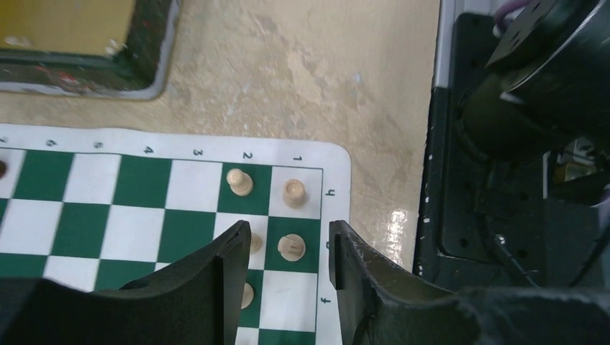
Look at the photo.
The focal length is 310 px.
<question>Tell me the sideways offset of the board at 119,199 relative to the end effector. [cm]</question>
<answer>12.8 centimeters left, roughly.</answer>
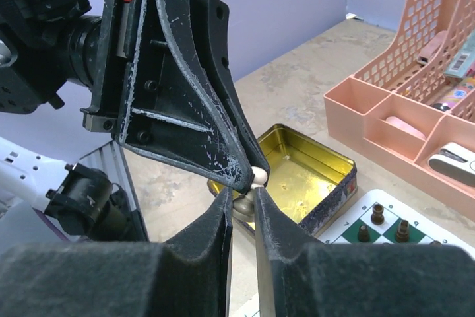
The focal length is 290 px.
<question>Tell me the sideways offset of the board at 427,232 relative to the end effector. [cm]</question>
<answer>23.1 centimeters right, roughly.</answer>
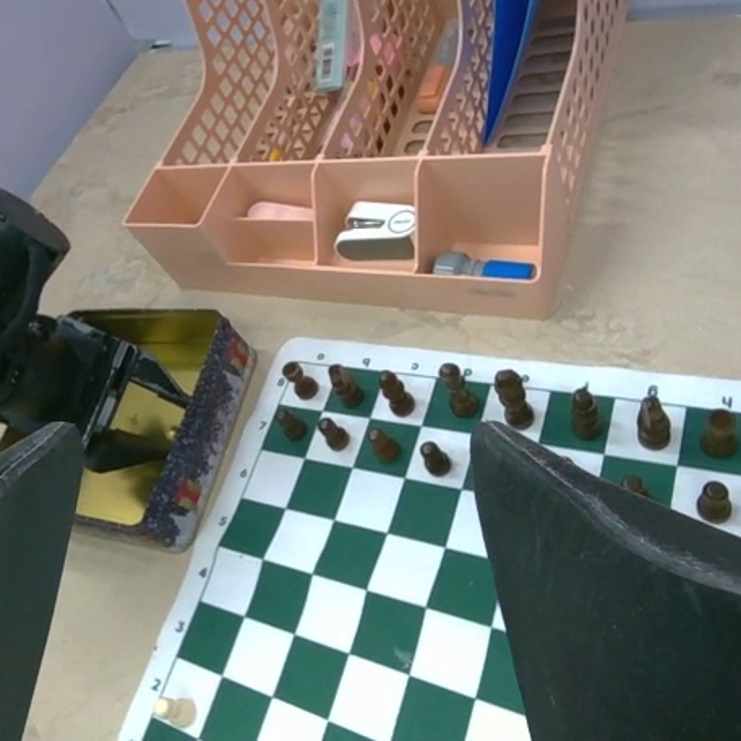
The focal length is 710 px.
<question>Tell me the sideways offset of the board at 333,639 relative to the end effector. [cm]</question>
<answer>3.1 centimeters right, roughly.</answer>
